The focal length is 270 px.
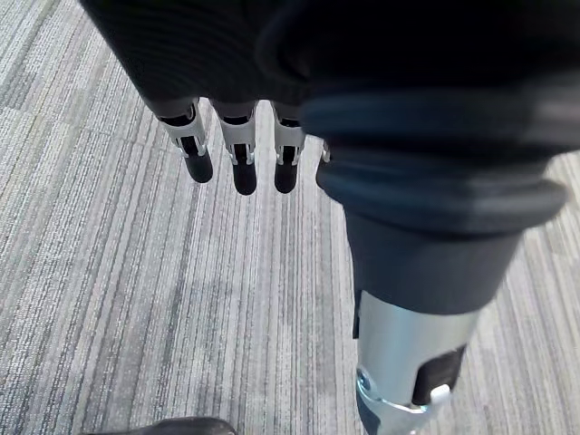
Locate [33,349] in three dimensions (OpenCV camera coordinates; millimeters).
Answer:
(-283, 132, 296)

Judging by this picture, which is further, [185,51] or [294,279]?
[294,279]

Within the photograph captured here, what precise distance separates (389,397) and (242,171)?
15.0 centimetres

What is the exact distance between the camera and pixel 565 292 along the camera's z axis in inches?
27.79

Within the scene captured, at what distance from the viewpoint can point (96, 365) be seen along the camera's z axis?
31.1cm

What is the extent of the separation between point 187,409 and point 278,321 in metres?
0.150

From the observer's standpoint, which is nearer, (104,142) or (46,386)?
(46,386)

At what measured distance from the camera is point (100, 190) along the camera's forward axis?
37.1cm

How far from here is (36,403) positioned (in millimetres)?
282

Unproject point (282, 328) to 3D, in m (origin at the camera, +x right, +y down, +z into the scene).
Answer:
(-0.021, 0.149, 0.403)

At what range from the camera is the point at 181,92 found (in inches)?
3.45

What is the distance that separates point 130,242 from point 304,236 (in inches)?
10.16

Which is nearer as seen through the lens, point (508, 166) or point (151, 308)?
point (508, 166)

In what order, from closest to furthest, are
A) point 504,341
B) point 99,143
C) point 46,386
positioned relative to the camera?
point 46,386, point 99,143, point 504,341

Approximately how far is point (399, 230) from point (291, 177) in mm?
148

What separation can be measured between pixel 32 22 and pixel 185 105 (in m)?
0.541

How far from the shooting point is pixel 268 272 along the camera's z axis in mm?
425

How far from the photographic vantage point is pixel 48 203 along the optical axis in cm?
34.4

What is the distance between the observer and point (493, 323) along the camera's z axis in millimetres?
570

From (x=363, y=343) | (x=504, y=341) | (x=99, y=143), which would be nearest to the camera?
(x=363, y=343)

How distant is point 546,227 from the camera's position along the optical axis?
2.505ft

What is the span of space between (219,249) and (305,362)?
0.679 feet

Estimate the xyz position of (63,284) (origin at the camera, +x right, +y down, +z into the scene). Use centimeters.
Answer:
(-27.3, 6.7, 32.5)
